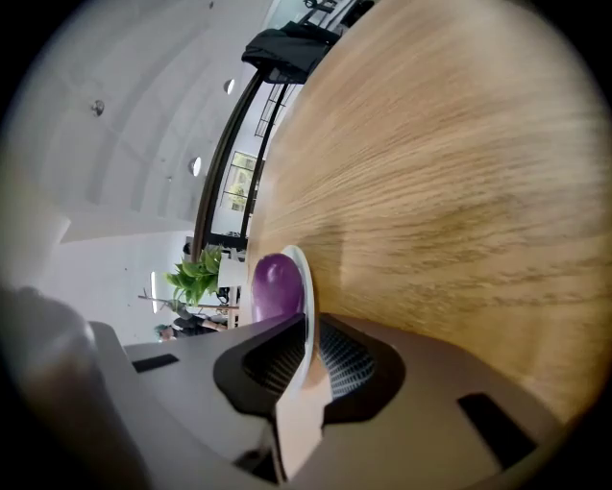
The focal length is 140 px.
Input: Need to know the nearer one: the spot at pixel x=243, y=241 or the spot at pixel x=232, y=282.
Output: The spot at pixel x=232, y=282
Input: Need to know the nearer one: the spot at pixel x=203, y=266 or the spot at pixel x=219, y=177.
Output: The spot at pixel x=203, y=266
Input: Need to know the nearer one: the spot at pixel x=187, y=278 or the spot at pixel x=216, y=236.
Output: The spot at pixel x=187, y=278
